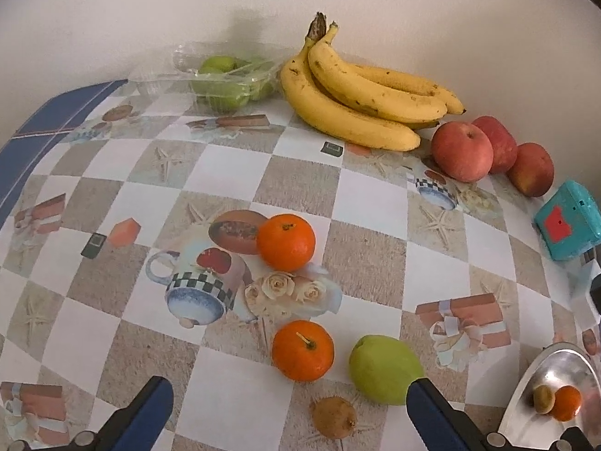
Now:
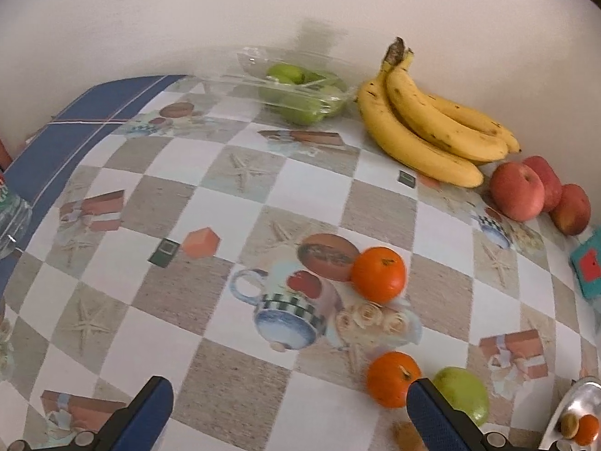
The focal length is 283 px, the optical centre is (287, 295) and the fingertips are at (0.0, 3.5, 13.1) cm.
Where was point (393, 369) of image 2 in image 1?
[294, 337]
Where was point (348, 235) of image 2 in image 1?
[262, 209]
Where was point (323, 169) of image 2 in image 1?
[242, 149]
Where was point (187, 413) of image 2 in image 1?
[109, 391]
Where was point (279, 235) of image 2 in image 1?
[193, 216]
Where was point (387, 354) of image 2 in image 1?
[291, 323]
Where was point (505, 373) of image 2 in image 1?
[452, 342]
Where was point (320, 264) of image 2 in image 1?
[230, 239]
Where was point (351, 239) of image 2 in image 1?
[264, 212]
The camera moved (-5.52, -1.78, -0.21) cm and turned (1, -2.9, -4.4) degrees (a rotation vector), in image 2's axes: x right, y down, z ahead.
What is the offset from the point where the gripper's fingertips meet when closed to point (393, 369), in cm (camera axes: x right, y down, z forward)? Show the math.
Match in image 1: (294, 337)
Lens distortion: too large to triangulate
Depth ≈ 16.1 cm
Right of the camera ≈ 6.5 cm
Down from the camera ≈ 4.5 cm
Offset = (right, down, depth) - fingertips = (6.5, 4.5, 16.1) - (0.0, 3.5, 13.1) = (6.5, 1.0, 3.0) cm
Is that point where the fingertips would close? no
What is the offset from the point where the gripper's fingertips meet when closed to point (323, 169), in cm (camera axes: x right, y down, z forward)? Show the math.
Match in image 1: (242, 149)
Lens distortion: too large to triangulate
Depth ≈ 25.4 cm
Right of the camera ≈ 3.5 cm
Down from the camera ≈ -12.3 cm
Offset = (right, down, depth) - fingertips = (3.5, -12.3, 25.4) - (0.0, 3.5, 13.1) = (3.5, -15.8, 12.3) cm
Is that point where the fingertips would close? no
